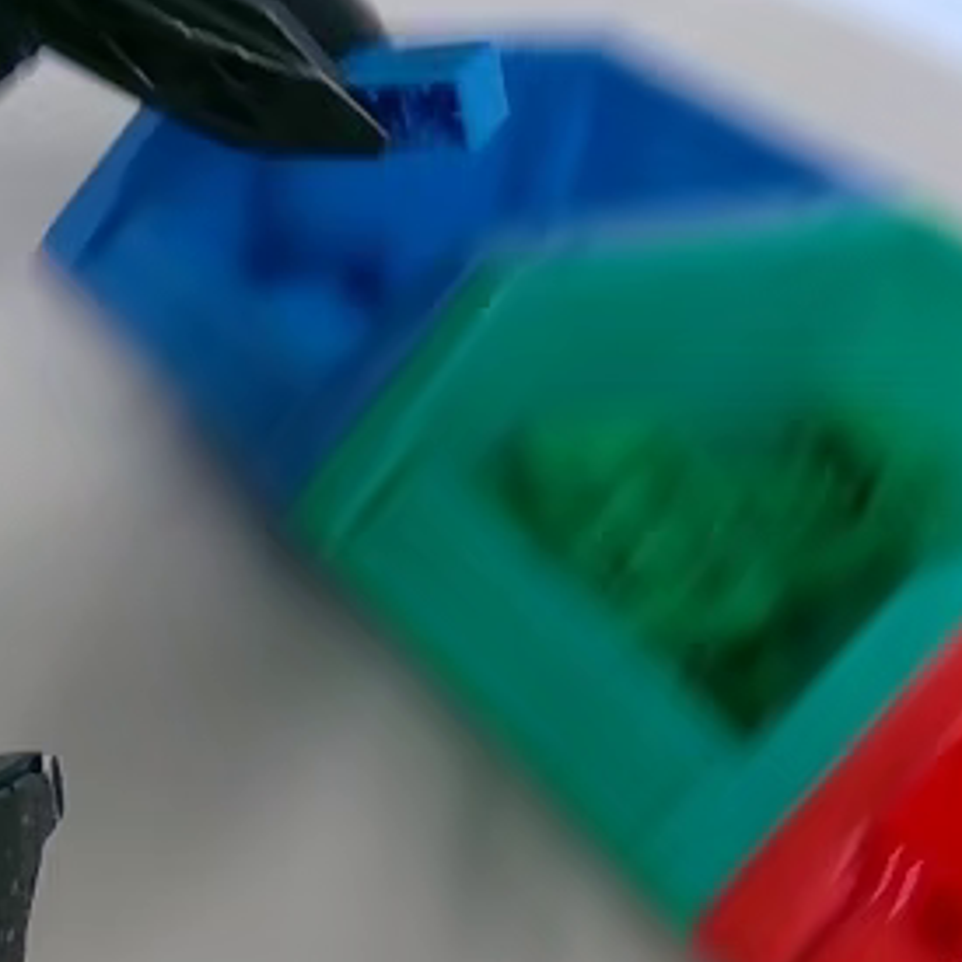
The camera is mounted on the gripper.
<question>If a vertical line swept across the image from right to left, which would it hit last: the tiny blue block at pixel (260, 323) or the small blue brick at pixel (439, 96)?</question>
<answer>the tiny blue block</answer>
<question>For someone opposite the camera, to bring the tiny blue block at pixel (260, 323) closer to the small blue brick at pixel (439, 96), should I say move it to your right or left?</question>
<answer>left</answer>
